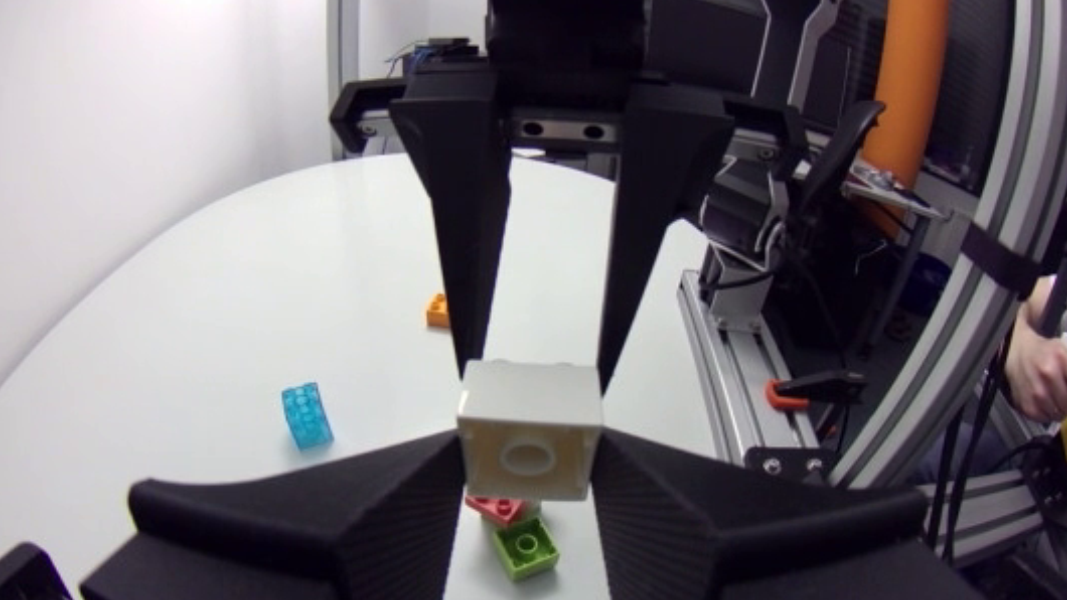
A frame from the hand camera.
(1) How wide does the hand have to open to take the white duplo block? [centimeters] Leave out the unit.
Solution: 3.0
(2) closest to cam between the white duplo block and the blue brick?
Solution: white duplo block
